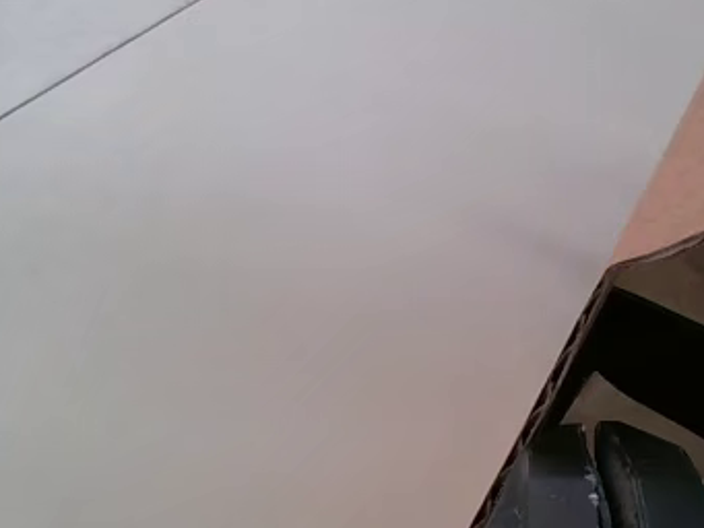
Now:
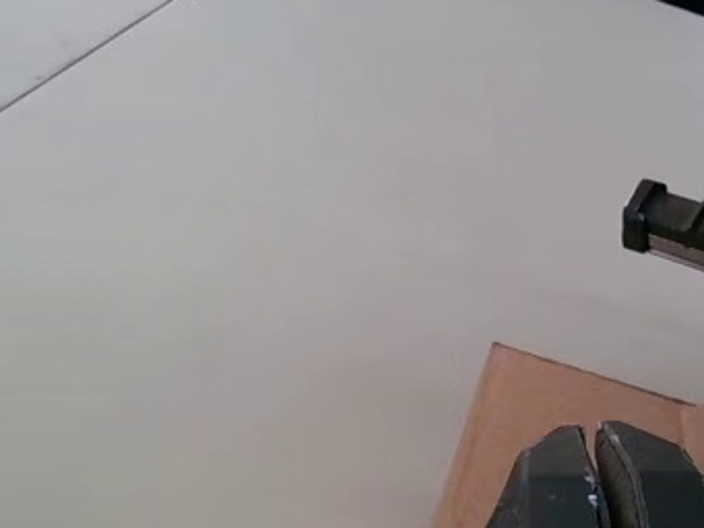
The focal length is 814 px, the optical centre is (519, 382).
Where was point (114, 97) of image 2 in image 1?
out of view
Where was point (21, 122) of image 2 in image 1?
out of view
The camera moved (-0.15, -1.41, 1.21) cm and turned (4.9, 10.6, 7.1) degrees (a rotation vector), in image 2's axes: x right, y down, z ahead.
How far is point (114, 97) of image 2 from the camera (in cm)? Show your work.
In image 1: out of view, so can't triangulate
Depth ≈ 30.1 cm
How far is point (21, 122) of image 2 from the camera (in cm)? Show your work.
In image 1: out of view, so can't triangulate
Depth ≈ 27.4 cm
